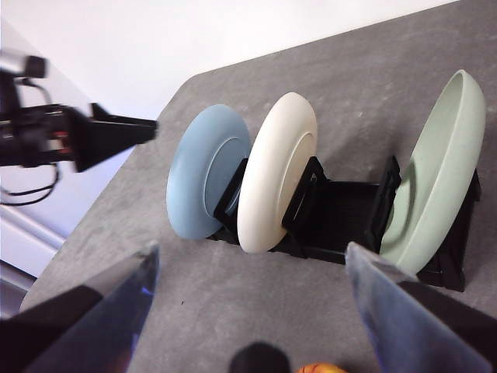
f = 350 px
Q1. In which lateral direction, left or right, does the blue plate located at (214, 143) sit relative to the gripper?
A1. Left

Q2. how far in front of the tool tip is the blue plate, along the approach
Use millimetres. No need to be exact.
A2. 325 millimetres

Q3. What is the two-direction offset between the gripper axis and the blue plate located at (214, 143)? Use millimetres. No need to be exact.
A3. 51 millimetres to the left, 40 millimetres down

